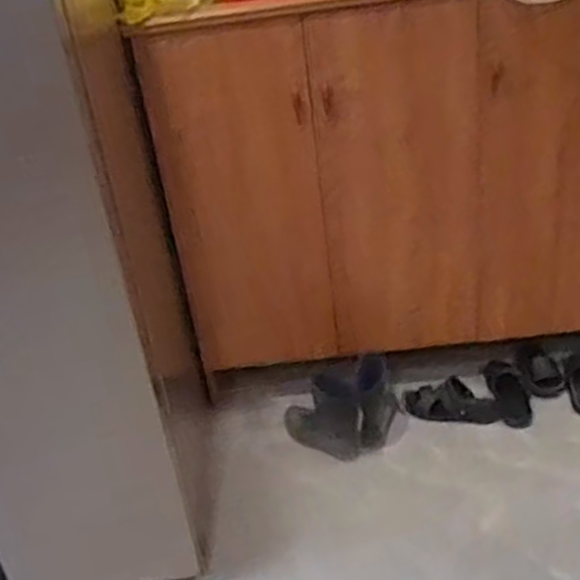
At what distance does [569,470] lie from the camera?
200.8cm

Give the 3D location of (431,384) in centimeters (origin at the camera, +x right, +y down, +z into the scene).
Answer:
(43.5, 29.2, 239.2)

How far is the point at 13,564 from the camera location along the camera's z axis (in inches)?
67.76

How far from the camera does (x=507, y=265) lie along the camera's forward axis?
7.528 feet

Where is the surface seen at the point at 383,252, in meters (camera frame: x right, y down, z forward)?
(0.274, -0.111, 2.280)

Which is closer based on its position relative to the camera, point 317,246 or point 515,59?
point 515,59

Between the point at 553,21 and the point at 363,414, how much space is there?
3.608ft

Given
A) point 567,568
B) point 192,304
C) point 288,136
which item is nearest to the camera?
point 567,568

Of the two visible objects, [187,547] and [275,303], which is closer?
[187,547]

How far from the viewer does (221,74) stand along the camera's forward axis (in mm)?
1883

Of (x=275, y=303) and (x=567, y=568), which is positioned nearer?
(x=567, y=568)

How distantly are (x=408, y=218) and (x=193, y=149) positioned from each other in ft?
2.169

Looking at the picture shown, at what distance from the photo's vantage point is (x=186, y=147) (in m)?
1.956

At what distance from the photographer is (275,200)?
81.49 inches

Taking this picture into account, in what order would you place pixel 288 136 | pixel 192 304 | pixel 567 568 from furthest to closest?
pixel 192 304, pixel 288 136, pixel 567 568

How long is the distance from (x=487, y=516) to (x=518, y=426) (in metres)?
0.443

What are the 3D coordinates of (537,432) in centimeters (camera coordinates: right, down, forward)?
(72.3, 41.5, 226.9)

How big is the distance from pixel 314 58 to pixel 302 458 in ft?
3.757

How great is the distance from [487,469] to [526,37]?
1112 mm

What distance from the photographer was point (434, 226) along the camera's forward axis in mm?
2249

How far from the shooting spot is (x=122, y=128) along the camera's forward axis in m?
1.819

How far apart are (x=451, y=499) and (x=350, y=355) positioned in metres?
0.518

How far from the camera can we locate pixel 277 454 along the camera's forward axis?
2.319m
